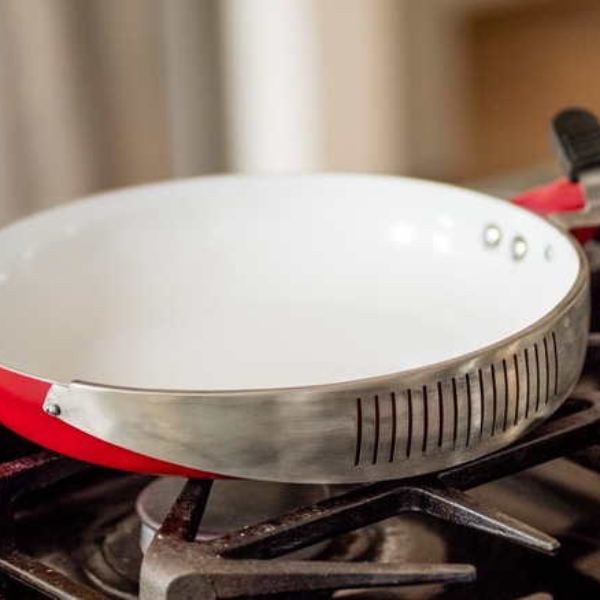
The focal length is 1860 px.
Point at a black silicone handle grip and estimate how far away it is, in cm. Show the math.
Pixel: (580, 143)
Edges: (560, 111), (595, 166)
Span in the image = √((595 - 560)² + (166 - 111)²) = 65 px
Real span ≈ 2.8 cm
Depth = focal length · real span / span in the image = 1860 · 2.8 / 65 = 80.1 cm
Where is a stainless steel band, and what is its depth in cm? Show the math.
Pixel: (352, 411)
Edges: (48, 411), (574, 382)
Span in the image = √((574 - 48)² + (411 - 382)²) = 527 px
Real span ≈ 17.2 cm
Depth = focal length · real span / span in the image = 1860 · 17.2 / 527 = 60.7 cm
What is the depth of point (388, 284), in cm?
81.4
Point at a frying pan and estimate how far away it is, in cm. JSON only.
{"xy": [295, 318], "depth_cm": 79.3}
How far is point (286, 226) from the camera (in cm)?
83.4
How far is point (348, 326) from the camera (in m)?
0.784
